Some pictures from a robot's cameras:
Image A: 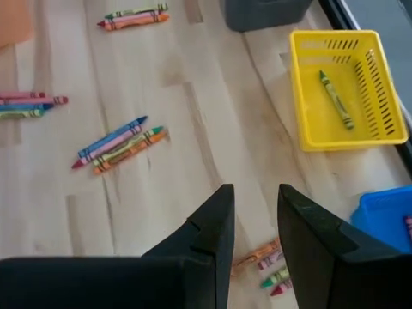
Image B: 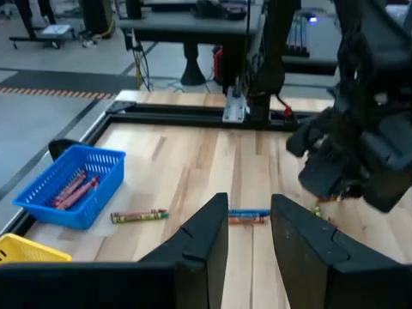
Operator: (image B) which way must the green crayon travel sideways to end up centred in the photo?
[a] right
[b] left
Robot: a
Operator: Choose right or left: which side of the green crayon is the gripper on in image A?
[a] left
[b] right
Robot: a
